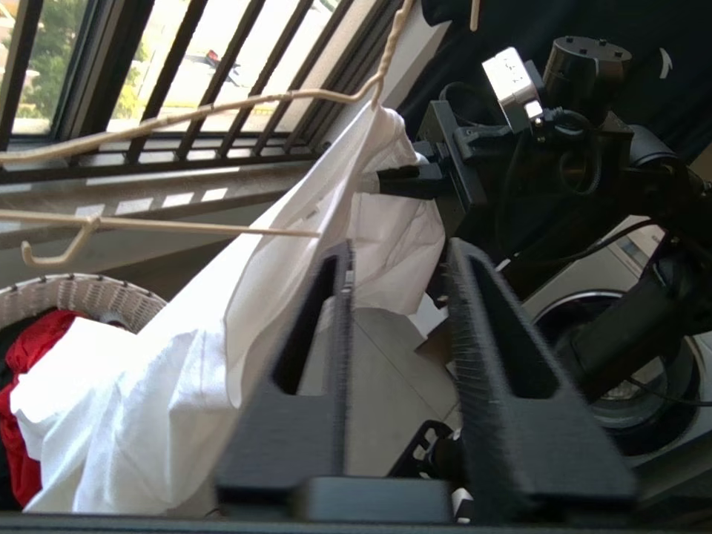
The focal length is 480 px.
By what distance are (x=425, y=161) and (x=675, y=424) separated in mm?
1214

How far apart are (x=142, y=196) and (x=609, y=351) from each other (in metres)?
0.950

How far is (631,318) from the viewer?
20.60 inches

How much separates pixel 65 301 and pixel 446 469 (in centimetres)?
64.3

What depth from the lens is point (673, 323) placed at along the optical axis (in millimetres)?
492

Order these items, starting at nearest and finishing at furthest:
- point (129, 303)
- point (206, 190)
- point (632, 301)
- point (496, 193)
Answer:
point (496, 193)
point (632, 301)
point (129, 303)
point (206, 190)

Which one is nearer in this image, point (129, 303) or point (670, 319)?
point (670, 319)

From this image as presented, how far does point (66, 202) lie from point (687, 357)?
146.7 cm

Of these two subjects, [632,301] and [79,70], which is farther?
[79,70]

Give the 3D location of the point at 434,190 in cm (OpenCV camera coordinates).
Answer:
(6.2, -6.0, 38.1)

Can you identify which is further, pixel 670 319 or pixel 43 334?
pixel 43 334

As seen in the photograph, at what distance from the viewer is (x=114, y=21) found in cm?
77.2

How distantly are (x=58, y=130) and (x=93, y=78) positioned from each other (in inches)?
6.17

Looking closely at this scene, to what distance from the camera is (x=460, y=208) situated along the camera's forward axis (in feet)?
1.252

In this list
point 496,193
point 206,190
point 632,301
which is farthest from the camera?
point 206,190

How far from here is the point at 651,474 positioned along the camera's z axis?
137.9 centimetres

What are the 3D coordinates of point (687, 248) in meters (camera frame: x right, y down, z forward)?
(0.330, -0.018, 0.475)

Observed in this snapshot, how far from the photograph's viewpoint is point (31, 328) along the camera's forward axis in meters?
0.708

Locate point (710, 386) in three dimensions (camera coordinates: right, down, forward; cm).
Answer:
(90.5, 30.5, 121.5)

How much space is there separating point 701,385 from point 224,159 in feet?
4.437

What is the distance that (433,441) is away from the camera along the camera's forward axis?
0.765m

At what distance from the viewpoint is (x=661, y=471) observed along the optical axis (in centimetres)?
136.4

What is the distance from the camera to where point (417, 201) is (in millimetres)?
394
